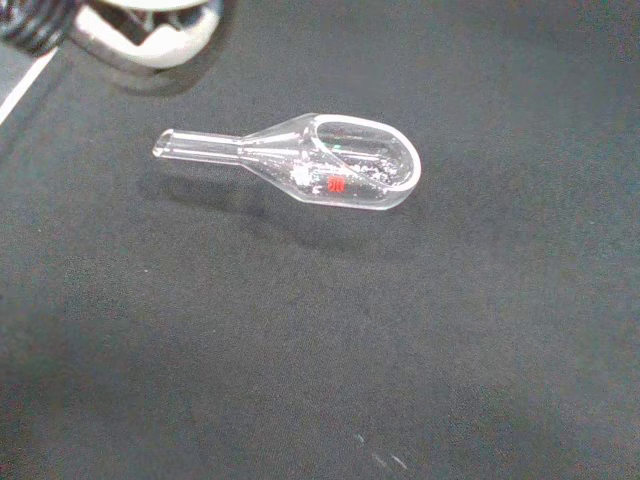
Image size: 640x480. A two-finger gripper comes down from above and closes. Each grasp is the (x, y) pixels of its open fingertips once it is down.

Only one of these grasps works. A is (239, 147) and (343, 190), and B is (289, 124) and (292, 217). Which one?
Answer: B

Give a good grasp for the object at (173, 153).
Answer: [[298, 230], [300, 113]]

